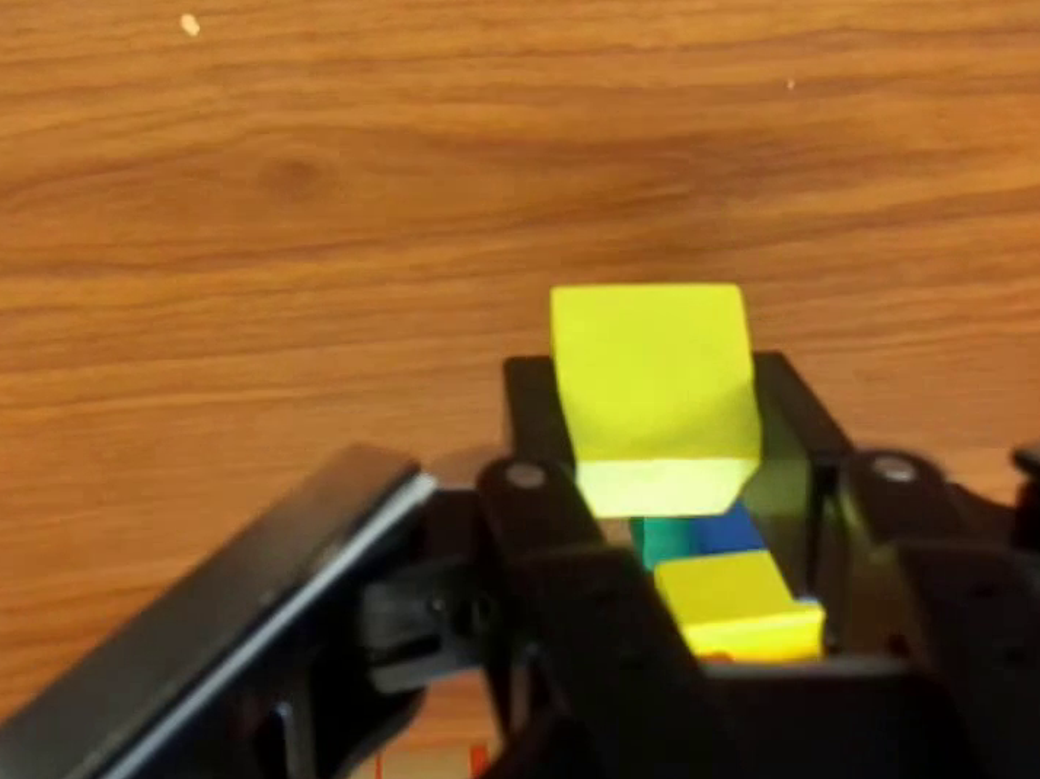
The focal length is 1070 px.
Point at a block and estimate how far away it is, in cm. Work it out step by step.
Pixel: (650, 342)
Opposite edges: (652, 285), (660, 515)
Size in the image = √((660 - 652)² + (515 - 285)²) = 230 px
Real size ≈ 3.7 cm
Depth = focal length · real size / size in the image = 1070 · 3.7 / 230 = 17.2 cm
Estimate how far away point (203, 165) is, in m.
0.309
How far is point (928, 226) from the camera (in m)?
0.323
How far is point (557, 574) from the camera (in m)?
0.100
